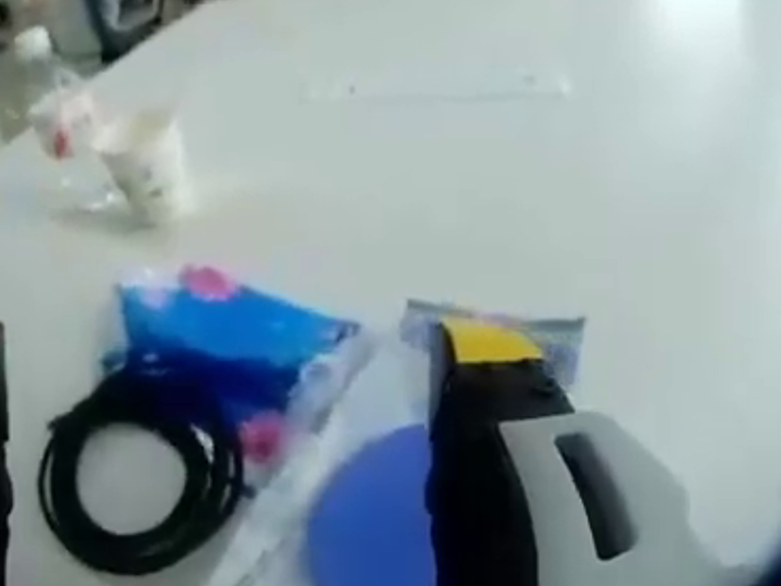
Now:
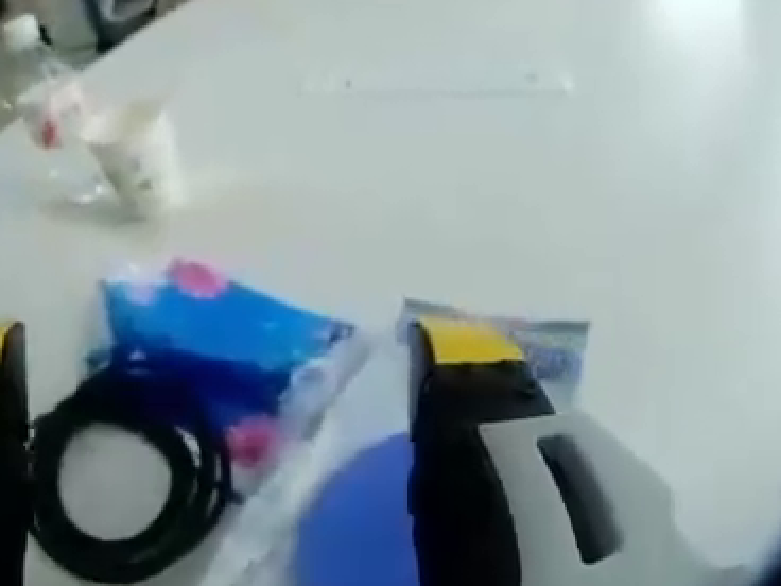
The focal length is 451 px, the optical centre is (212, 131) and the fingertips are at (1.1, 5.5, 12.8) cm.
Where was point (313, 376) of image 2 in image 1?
[320, 372]
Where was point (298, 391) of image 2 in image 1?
[306, 387]
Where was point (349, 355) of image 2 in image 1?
[354, 353]
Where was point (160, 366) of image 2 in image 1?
[174, 366]
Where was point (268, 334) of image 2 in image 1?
[276, 334]
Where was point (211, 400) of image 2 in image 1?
[223, 398]
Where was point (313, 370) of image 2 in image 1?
[320, 366]
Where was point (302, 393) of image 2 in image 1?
[310, 389]
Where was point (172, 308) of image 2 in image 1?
[185, 311]
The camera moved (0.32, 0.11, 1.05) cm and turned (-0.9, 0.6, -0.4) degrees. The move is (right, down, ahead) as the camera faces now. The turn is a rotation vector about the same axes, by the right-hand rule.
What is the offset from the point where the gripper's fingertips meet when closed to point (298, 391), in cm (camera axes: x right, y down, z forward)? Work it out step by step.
In image 1: (306, 387)
Lens distortion: significant, but it mostly cancels in the depth
With the camera's turn undone = (306, 387) rotated by (0.9, -0.6, 0.4) degrees = (299, 378)
Parallax in y = 378 − 391 = -13 px
Pixels from centre = 378 − 131 = 247 px
Depth = (focal length × move down − pixels from centre × move ahead) / parallax = (451 × 0.11 − 247 × 1.05) / (-13) = (49.61 − 259.35) / (-13) = -209.74 / (-13) = 16.1 cm
Right of the camera ≈ 3.5 cm
Down from the camera ≈ 10.7 cm
Offset = (right, down, depth) − fingertips = (3.5, 10.7, 16.1) − (1.1, 5.5, 12.8) = (2.4, 5.2, 3.3) cm
Would the fingertips close on that exact spot? no
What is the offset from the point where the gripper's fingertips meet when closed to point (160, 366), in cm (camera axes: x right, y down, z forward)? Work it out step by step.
In image 1: (174, 366)
Lens distortion: too large to triangulate
Depth ≈ 19.8 cm
Right of the camera ≈ -2.5 cm
Down from the camera ≈ 11.5 cm
Offset = (right, down, depth) − fingertips = (-2.5, 11.5, 19.8) − (1.1, 5.5, 12.8) = (-3.6, 6.0, 7.0) cm
Would the fingertips close on that exact spot? no
